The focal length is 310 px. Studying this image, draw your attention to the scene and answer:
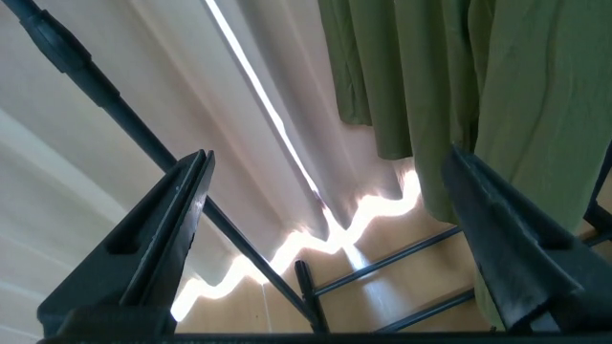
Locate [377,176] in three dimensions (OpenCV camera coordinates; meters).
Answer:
(0.215, 0.015, 0.891)

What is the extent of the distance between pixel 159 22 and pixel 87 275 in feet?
1.764

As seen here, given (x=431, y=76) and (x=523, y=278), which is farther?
(x=431, y=76)

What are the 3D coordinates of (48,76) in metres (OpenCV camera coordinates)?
(-0.426, -0.158, 0.525)

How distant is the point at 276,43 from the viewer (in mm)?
562

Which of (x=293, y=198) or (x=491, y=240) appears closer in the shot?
(x=491, y=240)

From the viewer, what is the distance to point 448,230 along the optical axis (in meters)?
0.837

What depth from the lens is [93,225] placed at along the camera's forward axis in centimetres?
76.5

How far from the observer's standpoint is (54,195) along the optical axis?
0.670 metres

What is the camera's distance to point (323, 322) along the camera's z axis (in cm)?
80.9

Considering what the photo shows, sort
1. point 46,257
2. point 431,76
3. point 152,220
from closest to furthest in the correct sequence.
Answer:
point 152,220
point 431,76
point 46,257

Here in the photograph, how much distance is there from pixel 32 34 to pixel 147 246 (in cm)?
28.3

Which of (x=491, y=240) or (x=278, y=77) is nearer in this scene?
(x=491, y=240)

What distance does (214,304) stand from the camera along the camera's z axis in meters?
0.985

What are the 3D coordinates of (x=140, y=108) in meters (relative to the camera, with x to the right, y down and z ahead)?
(-0.296, -0.114, 0.572)

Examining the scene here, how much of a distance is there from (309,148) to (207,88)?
25.4cm

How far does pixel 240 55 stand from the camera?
54.4cm

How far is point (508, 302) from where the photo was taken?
103 millimetres

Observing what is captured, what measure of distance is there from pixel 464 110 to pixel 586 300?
227 millimetres

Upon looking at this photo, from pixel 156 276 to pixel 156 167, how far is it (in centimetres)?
68.4

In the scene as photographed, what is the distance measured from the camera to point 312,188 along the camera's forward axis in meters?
0.816

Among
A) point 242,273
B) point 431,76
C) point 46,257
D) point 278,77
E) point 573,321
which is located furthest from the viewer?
point 242,273

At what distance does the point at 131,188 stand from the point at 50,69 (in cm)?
27.4
